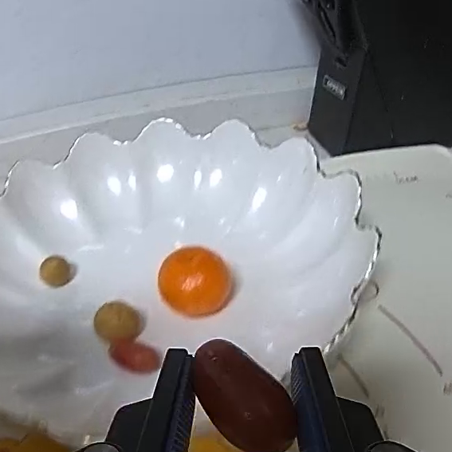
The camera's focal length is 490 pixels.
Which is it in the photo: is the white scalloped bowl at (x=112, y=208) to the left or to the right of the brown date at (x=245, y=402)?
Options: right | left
left
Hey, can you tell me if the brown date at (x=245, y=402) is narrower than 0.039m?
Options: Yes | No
Yes
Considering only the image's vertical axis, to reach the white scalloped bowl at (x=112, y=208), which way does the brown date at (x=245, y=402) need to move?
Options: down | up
up
